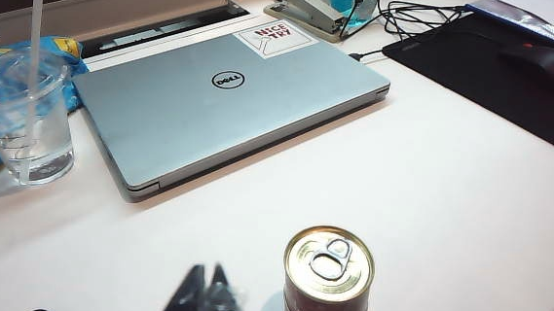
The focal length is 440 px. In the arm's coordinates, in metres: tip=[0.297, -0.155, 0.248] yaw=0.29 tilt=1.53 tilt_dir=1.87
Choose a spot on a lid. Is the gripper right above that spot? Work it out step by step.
Lid: pixel (327, 260)
Where the gripper would land: below the image
Offset right in the image ≈ 0.046 m
Offset up in the image ≈ 0.123 m
Image right, in the arm's axes = (cos(yaw), sin(yaw)) = (cos(0.29), sin(0.29)) = (0.958, 0.286)
Image up, in the arm's axes = (-sin(yaw), cos(yaw)) = (-0.286, 0.958)
Move = offset right × image right + offset up × image up = 0.046 × (0.958, 0.286) + 0.123 × (-0.286, 0.958) = (0.009, 0.131) m
New position = tip + move = (0.297, -0.155) + (0.009, 0.131) = (0.306, -0.024) m
Length of the move = √(0.009² + 0.131²) = 0.131 m
Lined up (within 0.02 m)? 0.131 ≥ 0.02, so no
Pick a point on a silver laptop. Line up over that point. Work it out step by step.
Silver laptop: pixel (180, 112)
Where the gripper would land: below the image
Offset right in the image ≈ -0.082 m
Offset up in the image ≈ 0.347 m
Image right, in the arm's axes = (cos(yaw), sin(yaw)) = (cos(0.29), sin(0.29)) = (0.958, 0.286)
Image up, in the arm's axes = (-sin(yaw), cos(yaw)) = (-0.286, 0.958)
Move = offset right × image right + offset up × image up = -0.082 × (0.958, 0.286) + 0.347 × (-0.286, 0.958) = (-0.178, 0.309) m
New position = tip + move = (0.297, -0.155) + (-0.178, 0.309) = (0.119, 0.154) m
Length of the move = √((-0.178)² + 0.309²) = 0.357 m
Lined up to begin with (within 0.02 m)? 0.357 ≥ 0.02, so no
